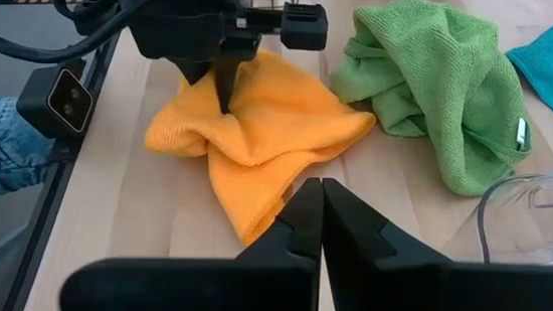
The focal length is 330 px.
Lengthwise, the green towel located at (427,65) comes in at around 17.7 cm.
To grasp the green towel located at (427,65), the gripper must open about 11.5 cm.
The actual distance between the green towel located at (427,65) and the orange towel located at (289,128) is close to 11.5 cm.
